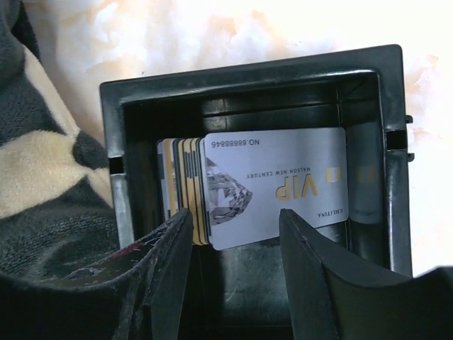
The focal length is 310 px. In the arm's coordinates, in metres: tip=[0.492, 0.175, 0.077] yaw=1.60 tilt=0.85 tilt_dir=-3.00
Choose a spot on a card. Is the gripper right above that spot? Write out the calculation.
Card: pixel (275, 170)
Going straight down, the gripper lands at: (237, 213)
Gap right in the picture ~ 0.018 m
Gap up in the picture ~ 0.021 m
Picture right, in the arm's axes = (cos(yaw), sin(yaw)) = (cos(1.60), sin(1.60)) = (-0.029, 1.000)
Picture up, in the arm's axes = (-sin(yaw), cos(yaw)) = (-1.000, -0.029)
Move = gap right * picture right + gap up * picture up = 0.018 * (-0.029, 1.000) + 0.021 * (-1.000, -0.029) = (-0.022, 0.017) m
Target = tip + move = (0.492, 0.175) + (-0.022, 0.017) = (0.470, 0.192) m
Distance to move = sqrt((-0.022)**2 + 0.017**2) = 0.028 m
Lined up (within 0.02 m)? 0.028 >= 0.02, so no
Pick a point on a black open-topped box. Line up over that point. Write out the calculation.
Black open-topped box: pixel (239, 279)
Going straight down, the gripper lands at: (237, 213)
Gap right in the picture ~ -0.007 m
Gap up in the picture ~ -0.053 m
Picture right, in the arm's axes = (cos(yaw), sin(yaw)) = (cos(1.60), sin(1.60)) = (-0.029, 1.000)
Picture up, in the arm's axes = (-sin(yaw), cos(yaw)) = (-1.000, -0.029)
Move = gap right * picture right + gap up * picture up = -0.007 * (-0.029, 1.000) + (-0.053) * (-1.000, -0.029) = (0.053, -0.005) m
Target = tip + move = (0.492, 0.175) + (0.053, -0.005) = (0.545, 0.170) m
Distance to move = sqrt(0.053**2 + (-0.005)**2) = 0.053 m
Already lined up (within 0.02 m)? 0.053 >= 0.02, so no
